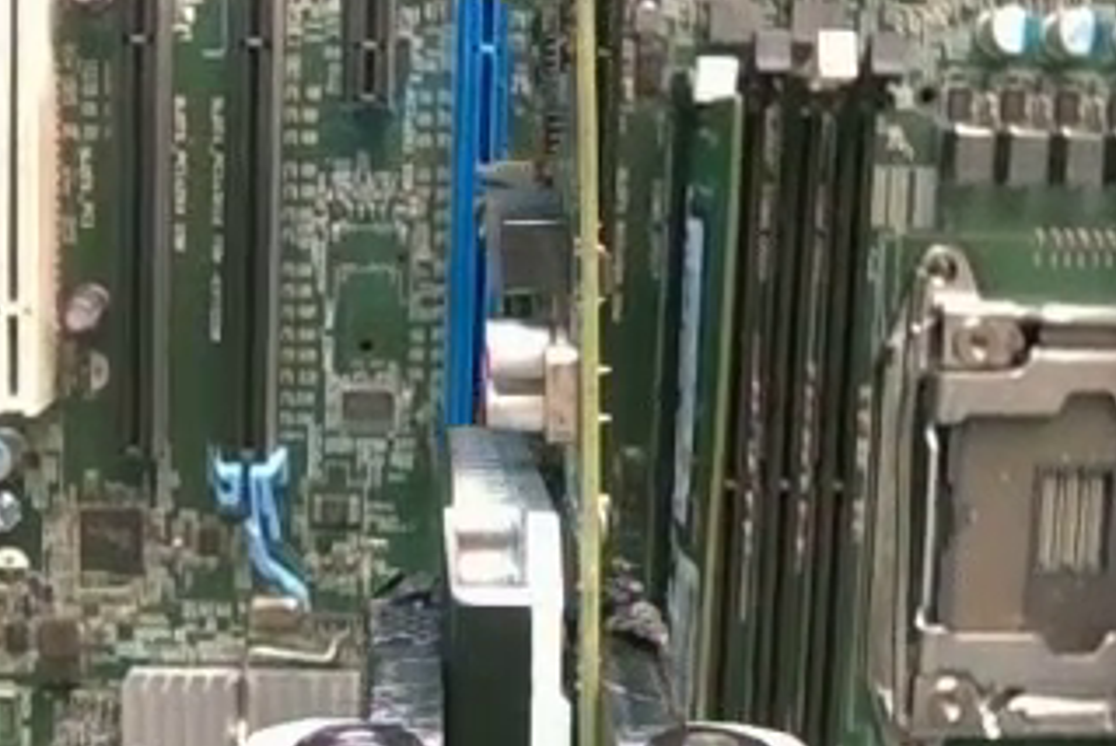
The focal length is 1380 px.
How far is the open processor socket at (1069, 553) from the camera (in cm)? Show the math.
Real span ≈ 8.4 cm
Opposite edges: (1060, 738), (1081, 307)
Span in pixels = √((1081 - 1060)² + (738 - 307)²) = 432 px
Distance from the camera = focal length · real span / span in pixels = 1380 · 8.4 / 432 = 26.8 cm
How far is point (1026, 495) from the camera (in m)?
0.260
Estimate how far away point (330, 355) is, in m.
0.257
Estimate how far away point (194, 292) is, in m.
0.255
